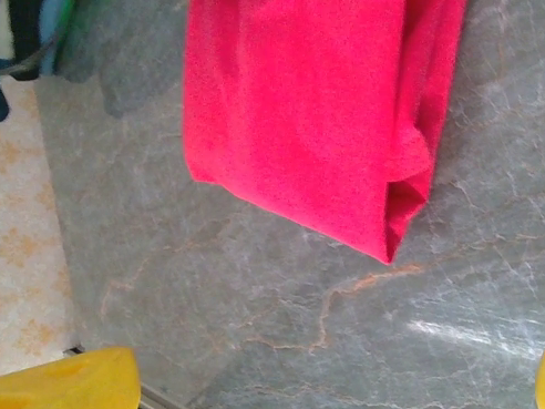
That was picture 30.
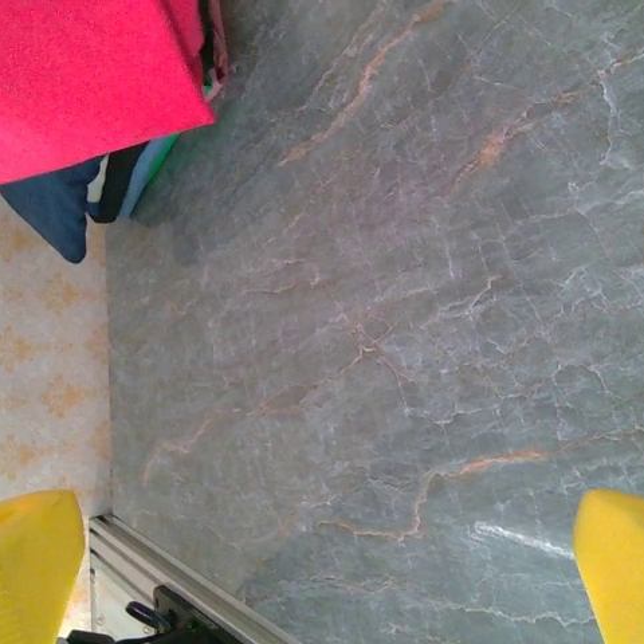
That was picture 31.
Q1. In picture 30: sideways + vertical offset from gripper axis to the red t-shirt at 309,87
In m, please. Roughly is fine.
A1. Left by 0.01 metres and up by 0.03 metres.

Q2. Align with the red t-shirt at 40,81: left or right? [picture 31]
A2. Left.

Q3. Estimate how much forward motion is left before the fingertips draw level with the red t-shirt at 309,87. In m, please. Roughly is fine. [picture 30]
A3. Approx. 0.16 metres.

